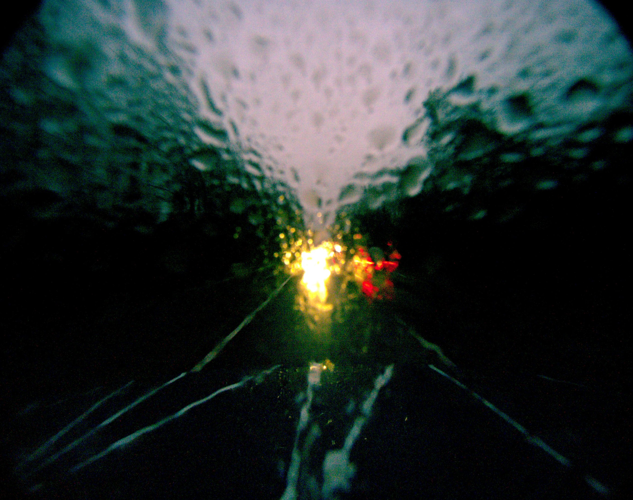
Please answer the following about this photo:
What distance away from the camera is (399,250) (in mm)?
34043

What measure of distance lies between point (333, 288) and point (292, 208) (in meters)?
49.0

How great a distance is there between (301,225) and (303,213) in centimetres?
923

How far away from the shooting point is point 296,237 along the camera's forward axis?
76.0 meters

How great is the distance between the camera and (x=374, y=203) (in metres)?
60.4

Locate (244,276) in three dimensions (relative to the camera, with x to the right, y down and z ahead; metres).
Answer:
(-5.19, 1.70, 15.70)

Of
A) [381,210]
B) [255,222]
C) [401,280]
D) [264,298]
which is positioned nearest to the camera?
[264,298]

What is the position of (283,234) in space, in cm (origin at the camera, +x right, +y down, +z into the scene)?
(-910, -479, 5909)

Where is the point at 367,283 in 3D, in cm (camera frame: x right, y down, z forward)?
(248, 154, 1109)

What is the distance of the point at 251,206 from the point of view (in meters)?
39.8

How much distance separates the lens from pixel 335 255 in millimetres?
43126

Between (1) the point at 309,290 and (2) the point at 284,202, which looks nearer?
(1) the point at 309,290

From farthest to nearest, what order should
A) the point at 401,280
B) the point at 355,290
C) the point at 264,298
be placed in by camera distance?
1. the point at 401,280
2. the point at 355,290
3. the point at 264,298

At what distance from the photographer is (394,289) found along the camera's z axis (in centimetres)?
937

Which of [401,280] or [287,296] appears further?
[401,280]

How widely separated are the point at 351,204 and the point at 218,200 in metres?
59.7

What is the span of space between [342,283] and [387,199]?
200 feet

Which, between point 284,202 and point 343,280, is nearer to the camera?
point 343,280

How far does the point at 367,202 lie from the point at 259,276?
185 feet

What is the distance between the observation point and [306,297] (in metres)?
7.99

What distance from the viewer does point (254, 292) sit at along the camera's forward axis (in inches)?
364

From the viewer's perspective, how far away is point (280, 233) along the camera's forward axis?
175 ft

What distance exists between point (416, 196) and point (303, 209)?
120 feet
